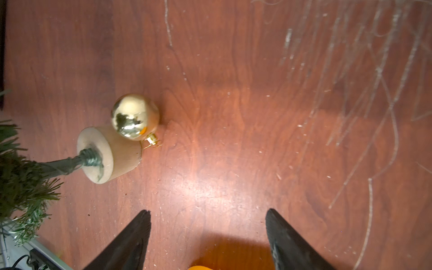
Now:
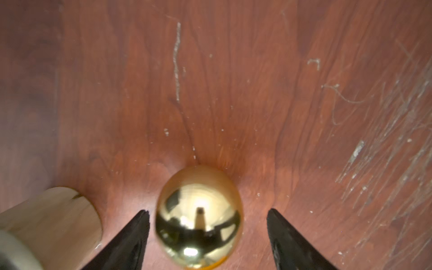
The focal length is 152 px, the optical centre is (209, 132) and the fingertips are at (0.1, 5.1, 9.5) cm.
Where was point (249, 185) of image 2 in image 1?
[221, 88]
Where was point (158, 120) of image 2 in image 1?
[162, 62]
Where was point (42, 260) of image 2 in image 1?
[109, 142]
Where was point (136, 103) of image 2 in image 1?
[150, 55]
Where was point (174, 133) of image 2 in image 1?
[172, 67]
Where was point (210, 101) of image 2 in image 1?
[188, 39]
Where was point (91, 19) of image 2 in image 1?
[125, 17]
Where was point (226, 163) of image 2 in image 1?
[204, 76]
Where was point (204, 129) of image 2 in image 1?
[188, 58]
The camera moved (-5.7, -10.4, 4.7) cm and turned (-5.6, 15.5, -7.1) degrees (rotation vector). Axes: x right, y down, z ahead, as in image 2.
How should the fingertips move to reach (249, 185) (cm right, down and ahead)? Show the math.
In image 1: (221, 88)
Lens distortion: small
Corrected for the turn = (221, 88) rotated by (5.6, -15.5, 7.1) degrees = (186, 70)
Shift in y = 70 - 185 = -115 px
Pixels from centre = 70 - 132 = -62 px
Depth = (focal length * move down - pixels from centre * move ahead) / shift = (152 * (-10.4) - (-62) * 4.7) / (-115) = (-1580.8 - (-291.4)) / (-115) = -1289.4 / (-115) = 11.2 cm
Right of the camera: about 3.0 cm
Down from the camera: about 3.7 cm
From the fingertips = (right, down, depth) - fingertips = (3.0, 3.7, 11.2) - (0.1, 5.1, 9.5) = (2.9, -1.4, 1.7) cm
Between the fingers? no
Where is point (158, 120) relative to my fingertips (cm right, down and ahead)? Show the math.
In image 1: (162, 62)
Lens distortion: small
Corrected for the turn = (162, 62) rotated by (5.6, -15.5, 7.1) degrees = (119, 23)
Shift in y = 23 - 120 = -97 px
Pixels from centre = 23 - 132 = -109 px
Depth = (focal length * move down - pixels from centre * move ahead) / shift = (152 * (-10.4) - (-109) * 4.7) / (-97) = (-1580.8 - (-512.3)) / (-97) = -1068.5 / (-97) = 11.0 cm
Right of the camera = (x - centre x) * depth / focal length = (158 - 209) * 11.0 / 152 = -3.7 cm
Down from the camera = (y - centre y) * depth / focal length = (120 - 132) * 11.0 / 152 = -0.9 cm
From the fingertips = (right, down, depth) - fingertips = (-3.7, -0.9, 11.0) - (0.1, 5.1, 9.5) = (-3.8, -6.0, 1.5) cm
Between the fingers? no
